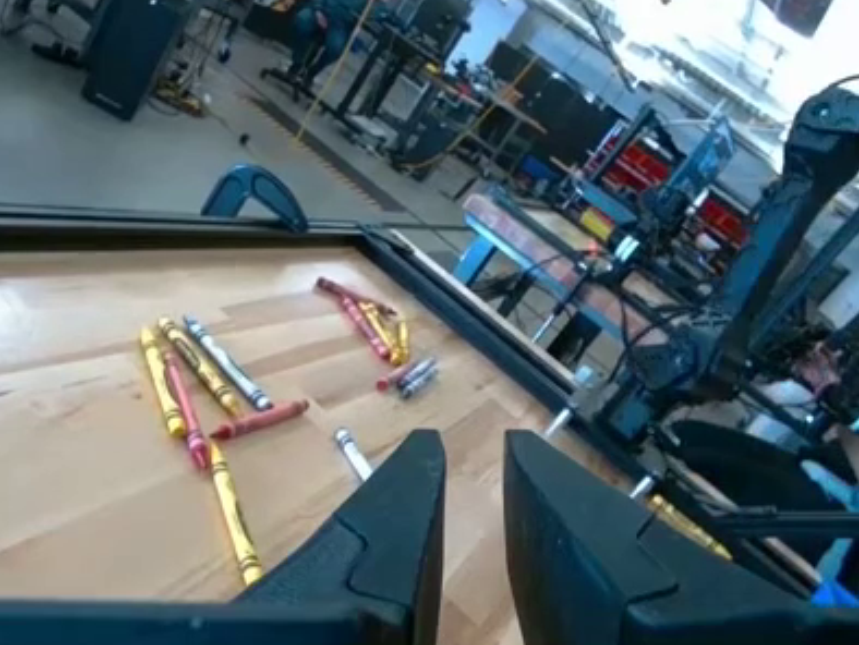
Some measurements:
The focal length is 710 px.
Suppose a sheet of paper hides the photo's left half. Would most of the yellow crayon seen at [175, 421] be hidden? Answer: Yes
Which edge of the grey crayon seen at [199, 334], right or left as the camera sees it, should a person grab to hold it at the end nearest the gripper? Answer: Right
